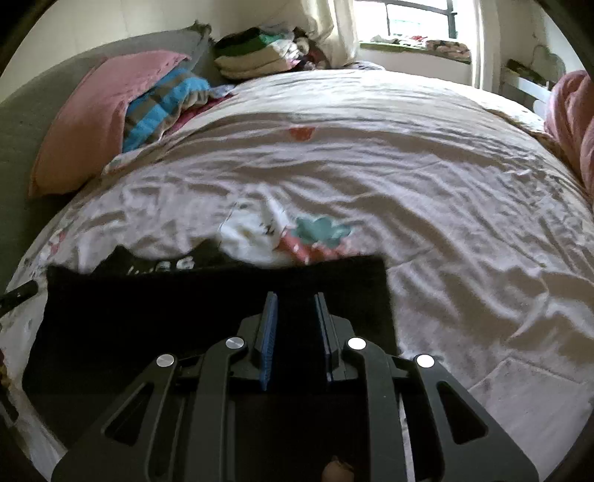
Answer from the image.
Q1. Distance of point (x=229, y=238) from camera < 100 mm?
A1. no

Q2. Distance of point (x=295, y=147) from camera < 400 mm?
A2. yes

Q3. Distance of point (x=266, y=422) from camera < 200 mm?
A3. yes

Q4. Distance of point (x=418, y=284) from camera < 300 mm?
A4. yes

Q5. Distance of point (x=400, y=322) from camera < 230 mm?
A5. yes

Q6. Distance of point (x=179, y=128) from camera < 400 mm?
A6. no

